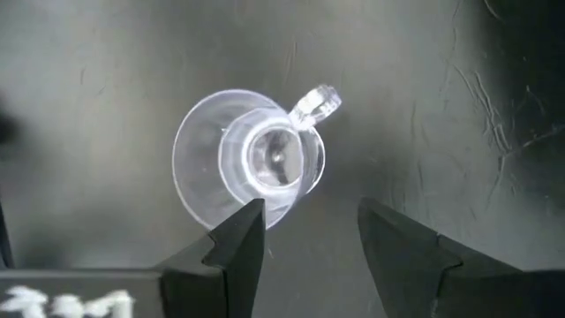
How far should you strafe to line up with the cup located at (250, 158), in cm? Left by 3.5 centimeters
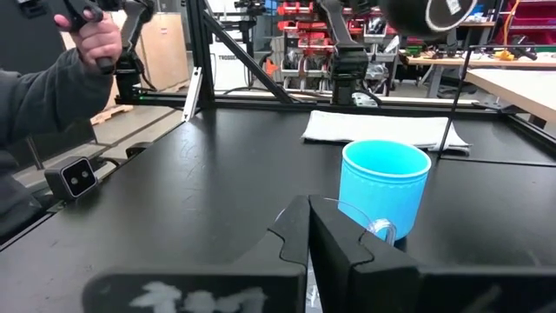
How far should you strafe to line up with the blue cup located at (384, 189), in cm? Right by 8.8 centimeters
